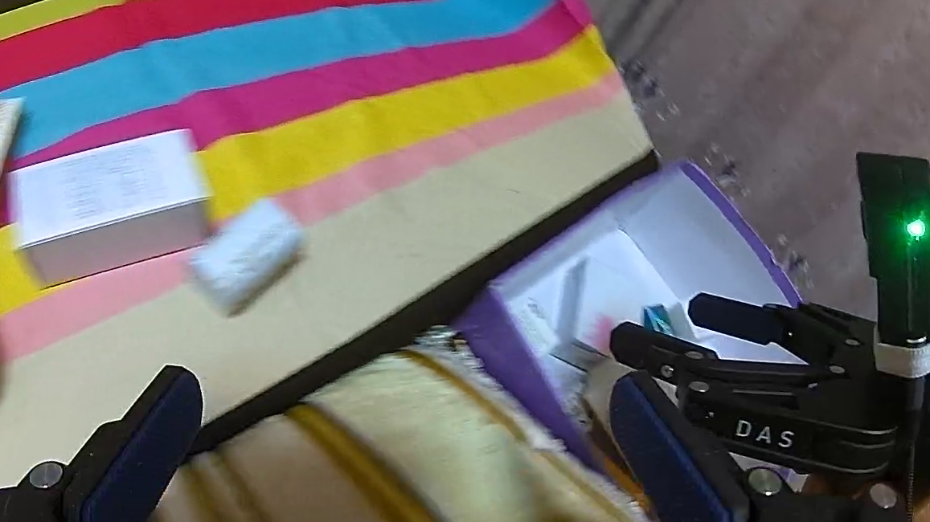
1. Placing a thin print of this photo face down on a lightbox and looking down through the paper, which side would the white box near (112, 201) appear on: right or left?
[1] left
[2] right
[2] right
2. Which way should I slide the crop box to centre the white box near (112, 201), left or right?
[1] right
[2] left
[2] left
